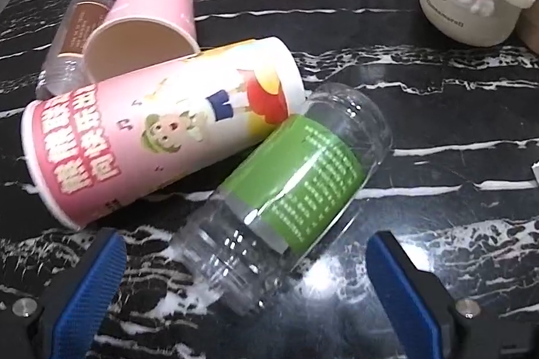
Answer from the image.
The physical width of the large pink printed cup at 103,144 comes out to 6.7 centimeters.
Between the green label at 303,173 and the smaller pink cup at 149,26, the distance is 14.2 centimeters.
